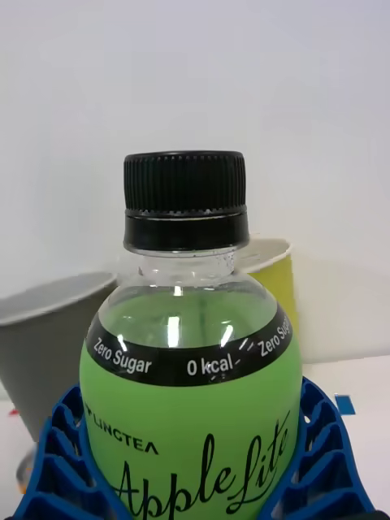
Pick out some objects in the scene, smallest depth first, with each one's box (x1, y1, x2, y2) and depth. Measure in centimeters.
1. yellow cup: [236, 236, 299, 335], 33.1 cm
2. gray cup: [0, 272, 116, 440], 39.0 cm

